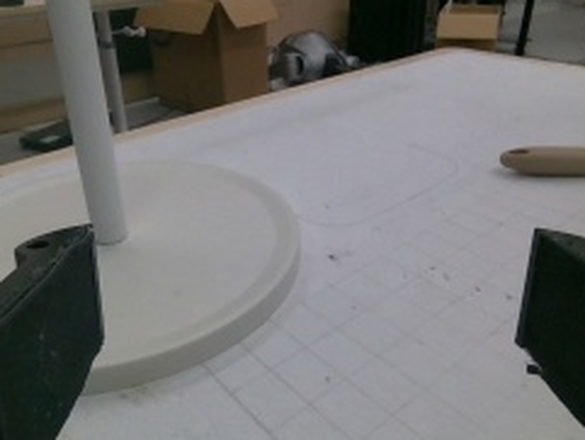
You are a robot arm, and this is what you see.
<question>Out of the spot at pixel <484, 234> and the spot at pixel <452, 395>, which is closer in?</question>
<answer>spot at pixel <452, 395></answer>
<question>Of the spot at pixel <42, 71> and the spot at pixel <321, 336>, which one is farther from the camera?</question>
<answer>spot at pixel <42, 71></answer>
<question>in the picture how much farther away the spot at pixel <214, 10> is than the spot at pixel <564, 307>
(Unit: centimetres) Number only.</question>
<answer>204.6</answer>
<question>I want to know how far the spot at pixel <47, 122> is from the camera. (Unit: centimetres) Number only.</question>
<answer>234.5</answer>
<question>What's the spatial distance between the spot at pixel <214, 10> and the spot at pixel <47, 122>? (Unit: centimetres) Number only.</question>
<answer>92.5</answer>
